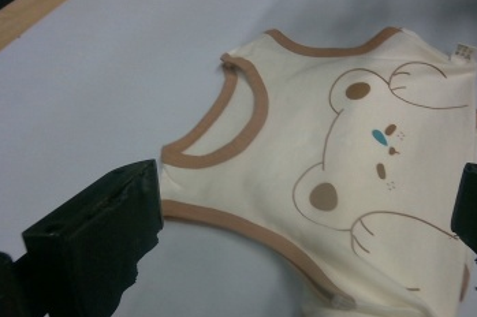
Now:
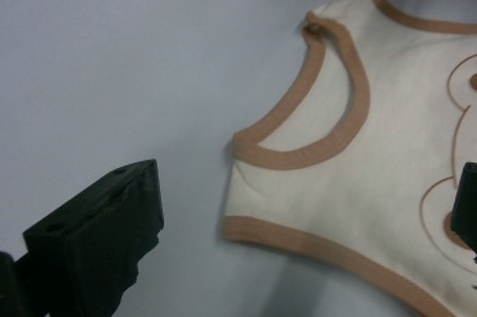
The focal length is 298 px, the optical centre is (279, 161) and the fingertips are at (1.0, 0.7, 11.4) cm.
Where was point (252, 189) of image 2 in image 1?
[174, 182]
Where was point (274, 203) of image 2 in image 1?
[189, 191]
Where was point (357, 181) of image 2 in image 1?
[251, 171]
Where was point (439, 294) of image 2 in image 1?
[297, 241]
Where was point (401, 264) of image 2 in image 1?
[273, 223]
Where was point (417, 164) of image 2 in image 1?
[297, 156]
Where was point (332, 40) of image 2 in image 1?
[243, 72]
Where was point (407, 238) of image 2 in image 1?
[279, 206]
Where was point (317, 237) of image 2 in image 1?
[218, 211]
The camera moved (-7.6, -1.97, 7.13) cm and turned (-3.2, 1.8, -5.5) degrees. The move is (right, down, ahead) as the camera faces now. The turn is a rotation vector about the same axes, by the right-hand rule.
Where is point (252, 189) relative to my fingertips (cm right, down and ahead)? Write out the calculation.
In image 1: (174, 182)
Lens distortion: small
With the camera's turn undone = (174, 182) rotated by (3.2, -1.8, 5.5) degrees = (163, 155)
Parallax in x = 163 - 252 = -89 px
Pixels from centre = 163 - 279 = -116 px
Depth = (focal length × move right - pixels from centre × move ahead) / parallax = (298 × (-7.6) - (-116) × 7.13) / (-89) = (-2264.8 - (-827.08)) / (-89) = -1437.72 / (-89) = 16.2 cm
Right of the camera = (x - centre x) × depth / focal length = (252 - 279) × 16.2 / 298 = -1.5 cm
Down from the camera = (y - centre y) × depth / focal length = (189 - 161) × 16.2 / 298 = 1.5 cm
Offset = (right, down, depth) - fingertips = (-1.5, 1.5, 16.2) - (1.0, 0.7, 11.4) = (-2.5, 0.8, 4.8) cm
Between the fingers? no
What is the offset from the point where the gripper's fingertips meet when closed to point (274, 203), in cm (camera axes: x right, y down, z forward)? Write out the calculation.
In image 1: (189, 191)
Lens distortion: small
With the camera's turn undone = (189, 191) rotated by (3.2, -1.8, 5.5) degrees = (177, 165)
Parallax in x = 177 - 274 = -97 px
Pixels from centre = 177 - 279 = -102 px
Depth = (focal length × move right - pixels from centre × move ahead) / parallax = (298 × (-7.6) - (-102) × 7.13) / (-97) = (-2264.8 - (-727.26)) / (-97) = -1537.54 / (-97) = 15.9 cm
Right of the camera = (x - centre x) × depth / focal length = (274 - 279) × 15.9 / 298 = -0.3 cm
Down from the camera = (y - centre y) × depth / focal length = (203 - 161) × 15.9 / 298 = 2.2 cm
Offset = (right, down, depth) - fingertips = (-0.3, 2.2, 15.9) - (1.0, 0.7, 11.4) = (-1.3, 1.5, 4.5) cm
Between the fingers? no
